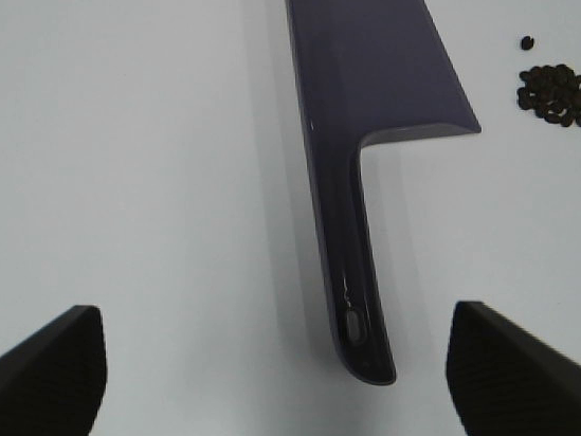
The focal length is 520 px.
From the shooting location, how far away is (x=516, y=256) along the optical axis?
0.328m

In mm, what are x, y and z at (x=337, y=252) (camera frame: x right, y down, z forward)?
(27, 20, 309)

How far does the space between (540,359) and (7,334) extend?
0.284m

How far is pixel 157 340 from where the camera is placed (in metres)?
0.297

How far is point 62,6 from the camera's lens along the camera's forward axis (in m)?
0.343

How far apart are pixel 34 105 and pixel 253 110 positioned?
0.137m

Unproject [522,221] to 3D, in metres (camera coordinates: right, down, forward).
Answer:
(0.145, 0.002, 0.334)

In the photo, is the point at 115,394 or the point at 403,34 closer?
the point at 115,394

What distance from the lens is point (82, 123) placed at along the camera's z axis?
0.325 meters

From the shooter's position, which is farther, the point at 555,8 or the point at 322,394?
the point at 555,8

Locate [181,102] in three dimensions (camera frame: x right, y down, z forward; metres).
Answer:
(-0.070, -0.075, 0.334)

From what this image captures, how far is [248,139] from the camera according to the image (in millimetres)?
332

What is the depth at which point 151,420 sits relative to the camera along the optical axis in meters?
0.287

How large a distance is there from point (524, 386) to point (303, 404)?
0.219m

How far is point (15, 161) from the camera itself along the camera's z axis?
0.315m

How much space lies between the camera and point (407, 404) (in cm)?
30.0

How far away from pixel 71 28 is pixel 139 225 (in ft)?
0.470

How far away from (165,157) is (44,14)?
0.129 m

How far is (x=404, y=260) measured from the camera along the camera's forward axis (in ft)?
1.053

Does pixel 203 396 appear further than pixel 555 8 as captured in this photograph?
No

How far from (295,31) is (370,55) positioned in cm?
5.3
